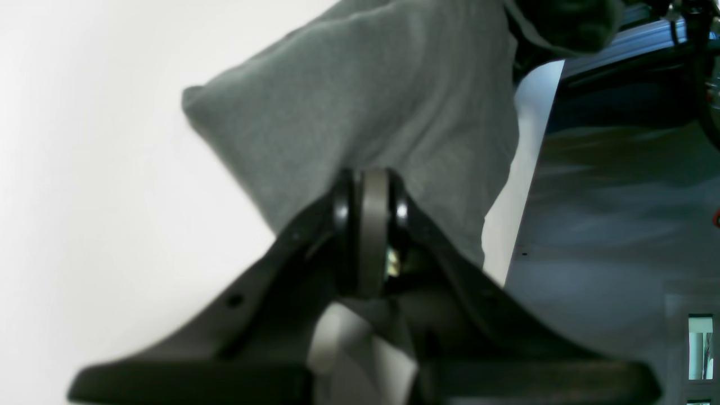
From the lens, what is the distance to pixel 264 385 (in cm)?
3.8

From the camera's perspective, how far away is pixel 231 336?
53mm

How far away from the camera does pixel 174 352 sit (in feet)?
0.164

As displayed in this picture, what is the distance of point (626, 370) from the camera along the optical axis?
0.042 m

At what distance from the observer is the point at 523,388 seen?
40 mm

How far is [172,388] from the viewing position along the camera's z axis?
1.47 inches

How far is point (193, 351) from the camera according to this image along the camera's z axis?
0.050m

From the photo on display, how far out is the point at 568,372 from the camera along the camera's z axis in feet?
0.135

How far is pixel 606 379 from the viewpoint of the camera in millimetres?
41
